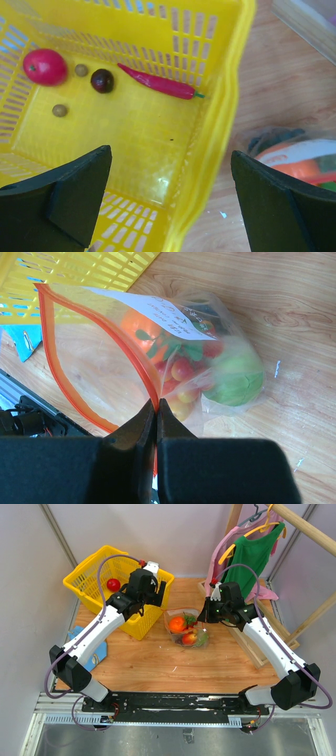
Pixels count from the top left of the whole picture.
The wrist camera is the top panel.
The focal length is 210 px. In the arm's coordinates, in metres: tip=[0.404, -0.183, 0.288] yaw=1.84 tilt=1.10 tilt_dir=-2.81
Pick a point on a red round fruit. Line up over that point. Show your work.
Red round fruit: at (44, 66)
Spot straight below the gripper: (189, 166)
Gap right in the picture: about -0.282 m
Gap up in the picture: about 0.188 m
Picture right, in the arm's axes = (cos(yaw), sin(yaw)) = (cos(1.84), sin(1.84)) = (-0.266, 0.964)
Picture up, in the arm's axes = (-sin(yaw), cos(yaw)) = (-0.964, -0.266)
Move = gap right * picture right + gap up * picture up = -0.282 * (-0.266, 0.964) + 0.188 * (-0.964, -0.266) = (-0.106, -0.322) m
Goal = tip + move = (0.404, -0.183) + (-0.106, -0.322) = (0.298, -0.505) m
Distance to move = sqrt((-0.106)^2 + (-0.322)^2) = 0.339 m
Lined up already (within 0.02 m)? 0.339 >= 0.02, so no
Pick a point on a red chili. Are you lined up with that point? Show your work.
Red chili: at (157, 84)
Spot straight below the gripper: (189, 166)
Gap right in the picture: about -0.061 m
Gap up in the picture: about 0.161 m
Picture right, in the arm's axes = (cos(yaw), sin(yaw)) = (cos(1.84), sin(1.84)) = (-0.266, 0.964)
Picture up, in the arm's axes = (-sin(yaw), cos(yaw)) = (-0.964, -0.266)
Move = gap right * picture right + gap up * picture up = -0.061 * (-0.266, 0.964) + 0.161 * (-0.964, -0.266) = (-0.139, -0.102) m
Goal = tip + move = (0.404, -0.183) + (-0.139, -0.102) = (0.265, -0.285) m
Distance to move = sqrt((-0.139)^2 + (-0.102)^2) = 0.172 m
Lined up (within 0.02 m)? 0.172 >= 0.02, so no
